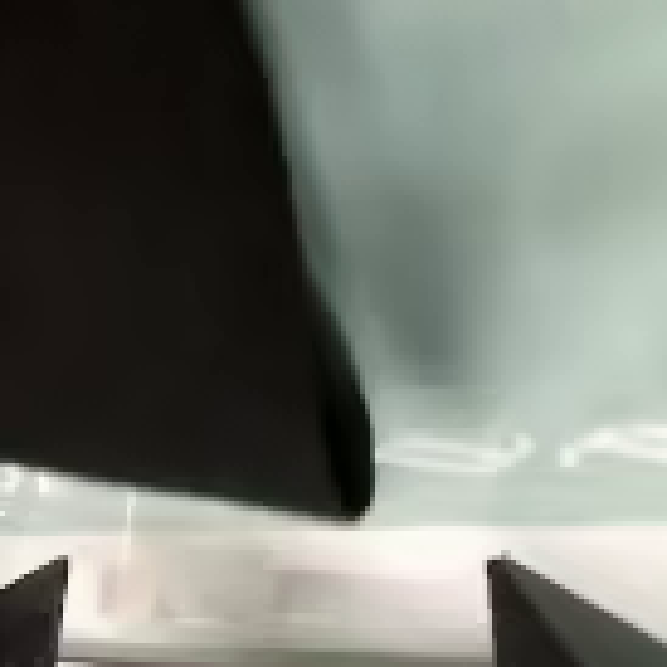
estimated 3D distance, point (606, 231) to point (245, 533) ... 123 millimetres.
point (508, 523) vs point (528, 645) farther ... Point (508, 523).
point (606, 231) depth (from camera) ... 158 millimetres.
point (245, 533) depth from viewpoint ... 249 millimetres.
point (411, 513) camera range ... 226 millimetres.
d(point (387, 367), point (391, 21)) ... 68 millimetres.
